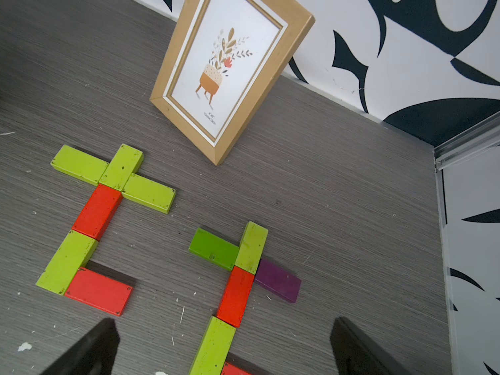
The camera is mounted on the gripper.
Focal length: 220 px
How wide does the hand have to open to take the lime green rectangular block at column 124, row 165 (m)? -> 0.03 m.
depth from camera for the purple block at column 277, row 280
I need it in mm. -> 282 mm.
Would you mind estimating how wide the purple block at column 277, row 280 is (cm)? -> 3 cm.
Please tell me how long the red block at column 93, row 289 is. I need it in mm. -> 60 mm.
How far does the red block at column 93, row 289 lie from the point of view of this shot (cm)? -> 24 cm.
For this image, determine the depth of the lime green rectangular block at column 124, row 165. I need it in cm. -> 29 cm.
